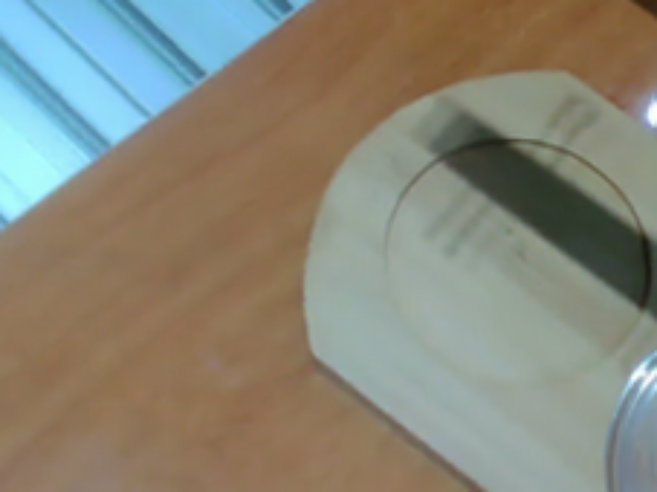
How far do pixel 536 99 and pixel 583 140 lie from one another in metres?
0.024

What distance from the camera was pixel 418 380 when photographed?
17.86 inches

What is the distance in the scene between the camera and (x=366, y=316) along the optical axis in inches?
18.19

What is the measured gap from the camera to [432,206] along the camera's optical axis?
47.8 cm

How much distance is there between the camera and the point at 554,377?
454 millimetres

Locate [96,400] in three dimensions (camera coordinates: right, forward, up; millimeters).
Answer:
(-75, 456, -51)

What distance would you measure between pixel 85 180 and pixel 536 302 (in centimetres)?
16.6

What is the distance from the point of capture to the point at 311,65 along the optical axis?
1.674 ft

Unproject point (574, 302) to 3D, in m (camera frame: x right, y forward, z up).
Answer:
(0.088, 0.465, -0.020)

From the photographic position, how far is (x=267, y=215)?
0.484 m

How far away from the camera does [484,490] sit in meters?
0.439

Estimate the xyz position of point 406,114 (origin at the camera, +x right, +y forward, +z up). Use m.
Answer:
(0.029, 0.493, 0.049)

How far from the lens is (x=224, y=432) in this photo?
452mm

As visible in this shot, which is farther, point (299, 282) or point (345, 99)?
point (345, 99)

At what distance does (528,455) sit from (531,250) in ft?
0.251

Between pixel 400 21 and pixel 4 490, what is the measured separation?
22.4 centimetres

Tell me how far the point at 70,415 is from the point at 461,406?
0.128m

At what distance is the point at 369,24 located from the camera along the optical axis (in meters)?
0.518

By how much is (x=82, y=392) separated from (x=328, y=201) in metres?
0.105
